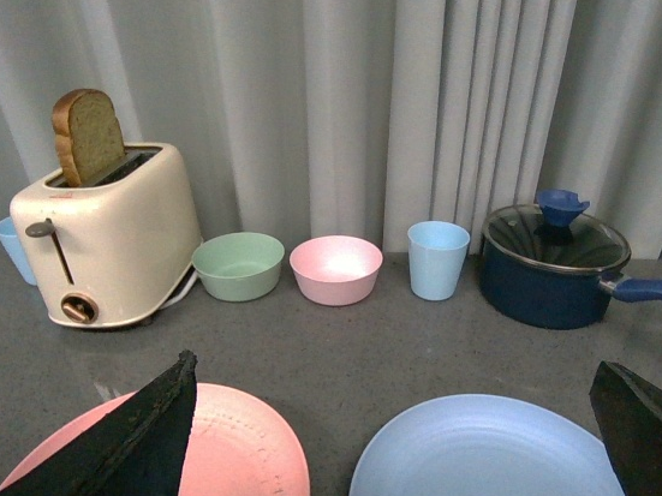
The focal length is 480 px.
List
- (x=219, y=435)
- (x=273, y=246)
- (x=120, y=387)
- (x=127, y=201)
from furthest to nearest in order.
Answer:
(x=273, y=246)
(x=127, y=201)
(x=120, y=387)
(x=219, y=435)

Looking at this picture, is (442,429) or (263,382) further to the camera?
(263,382)

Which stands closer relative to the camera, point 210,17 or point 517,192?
point 210,17

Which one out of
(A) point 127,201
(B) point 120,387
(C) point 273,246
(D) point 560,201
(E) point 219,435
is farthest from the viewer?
(C) point 273,246

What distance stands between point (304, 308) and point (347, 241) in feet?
0.392

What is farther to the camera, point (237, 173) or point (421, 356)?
point (237, 173)

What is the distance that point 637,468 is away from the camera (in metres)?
0.082

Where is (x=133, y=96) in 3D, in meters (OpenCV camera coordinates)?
(-0.248, -0.190, 0.618)

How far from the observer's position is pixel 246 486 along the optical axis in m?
0.362

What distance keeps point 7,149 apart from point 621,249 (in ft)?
2.696

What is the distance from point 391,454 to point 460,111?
0.415 m

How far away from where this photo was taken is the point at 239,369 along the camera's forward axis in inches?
19.44

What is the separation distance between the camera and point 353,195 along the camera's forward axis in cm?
67.2

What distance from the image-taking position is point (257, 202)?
68.5 cm

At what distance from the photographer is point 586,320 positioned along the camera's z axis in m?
0.536

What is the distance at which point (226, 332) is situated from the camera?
0.547m

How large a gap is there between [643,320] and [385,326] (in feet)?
1.021

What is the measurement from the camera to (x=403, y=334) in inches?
21.19

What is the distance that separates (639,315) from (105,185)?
24.75 inches

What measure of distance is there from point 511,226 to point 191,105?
45.0cm

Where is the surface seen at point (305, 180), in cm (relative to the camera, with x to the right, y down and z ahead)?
(-3.5, -9.6, 69.2)

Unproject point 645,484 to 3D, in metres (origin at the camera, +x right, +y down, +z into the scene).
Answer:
(0.056, 0.042, 0.080)

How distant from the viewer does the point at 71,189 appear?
0.507 meters
